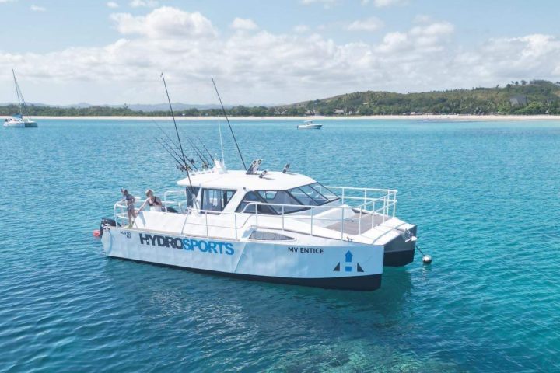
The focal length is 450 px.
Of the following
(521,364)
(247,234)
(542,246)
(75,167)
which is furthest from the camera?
(75,167)

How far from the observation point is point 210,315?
560 inches

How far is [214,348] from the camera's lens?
12.3m

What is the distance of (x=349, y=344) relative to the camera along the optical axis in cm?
1241

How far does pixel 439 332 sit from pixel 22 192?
32.1 meters

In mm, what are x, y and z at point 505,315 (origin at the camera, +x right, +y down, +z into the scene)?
(6897, 3953, 13828)

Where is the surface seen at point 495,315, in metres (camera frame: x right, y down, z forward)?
(6.59, 3.94, 13.88)

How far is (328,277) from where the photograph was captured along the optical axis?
1524 centimetres

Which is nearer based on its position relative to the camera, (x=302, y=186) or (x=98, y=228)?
(x=302, y=186)

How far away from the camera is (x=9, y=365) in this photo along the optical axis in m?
11.5

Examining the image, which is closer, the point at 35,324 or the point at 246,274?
the point at 35,324

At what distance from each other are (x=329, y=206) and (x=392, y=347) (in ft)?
19.9

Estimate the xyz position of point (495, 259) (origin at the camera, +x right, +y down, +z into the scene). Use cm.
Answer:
(880, 301, 1855)

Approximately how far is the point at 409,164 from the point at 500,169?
9176 mm

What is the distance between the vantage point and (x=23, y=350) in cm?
1229

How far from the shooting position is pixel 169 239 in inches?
682

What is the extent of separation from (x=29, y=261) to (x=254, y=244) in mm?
10180

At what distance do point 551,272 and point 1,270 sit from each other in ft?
70.0

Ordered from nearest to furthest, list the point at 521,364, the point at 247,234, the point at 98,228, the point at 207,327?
the point at 521,364, the point at 207,327, the point at 247,234, the point at 98,228

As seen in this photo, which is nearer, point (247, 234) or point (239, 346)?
point (239, 346)

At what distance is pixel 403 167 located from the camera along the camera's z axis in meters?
47.9

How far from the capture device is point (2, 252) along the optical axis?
65.9 ft

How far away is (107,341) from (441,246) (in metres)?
14.3
